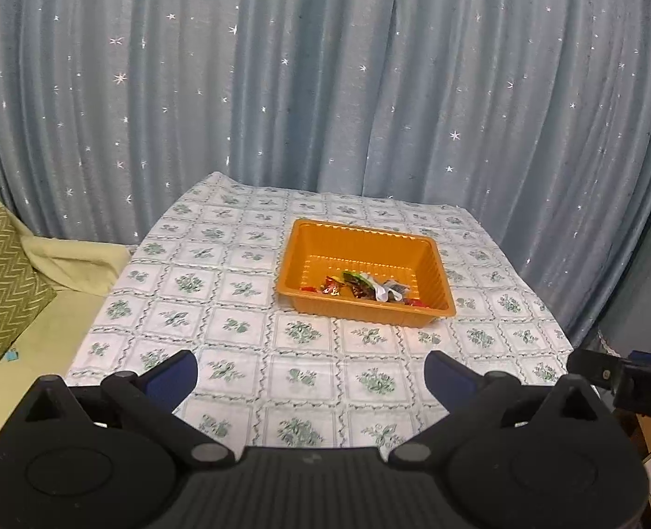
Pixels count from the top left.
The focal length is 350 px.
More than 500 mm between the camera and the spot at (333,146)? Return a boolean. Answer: True
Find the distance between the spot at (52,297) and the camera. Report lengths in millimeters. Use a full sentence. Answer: In this image, the depth of the spot at (52,297) is roughly 902 mm.
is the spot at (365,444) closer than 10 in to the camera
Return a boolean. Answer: False
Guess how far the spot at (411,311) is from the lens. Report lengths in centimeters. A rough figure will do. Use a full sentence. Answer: The estimated depth of the spot at (411,311) from the camera is 50 cm.
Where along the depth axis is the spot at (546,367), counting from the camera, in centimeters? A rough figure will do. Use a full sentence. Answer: The spot at (546,367) has a depth from the camera of 49 cm.
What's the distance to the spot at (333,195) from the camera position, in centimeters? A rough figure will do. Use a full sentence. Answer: In camera coordinates, the spot at (333,195) has a depth of 95 cm.
